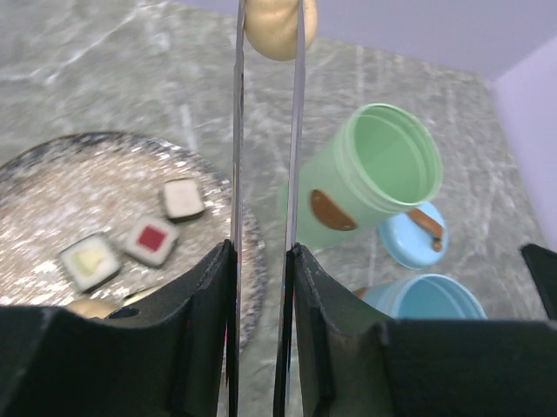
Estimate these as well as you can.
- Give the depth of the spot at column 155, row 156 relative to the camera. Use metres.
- About 0.366 metres.
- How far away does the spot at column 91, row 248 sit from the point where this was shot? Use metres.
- About 0.296 metres.
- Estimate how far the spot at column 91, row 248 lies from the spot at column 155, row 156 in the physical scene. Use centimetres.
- About 11.9 centimetres.
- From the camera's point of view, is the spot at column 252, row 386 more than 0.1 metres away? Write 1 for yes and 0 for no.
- 1
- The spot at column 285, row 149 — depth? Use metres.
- About 0.456 metres.
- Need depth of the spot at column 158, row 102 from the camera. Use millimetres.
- About 405 millimetres.
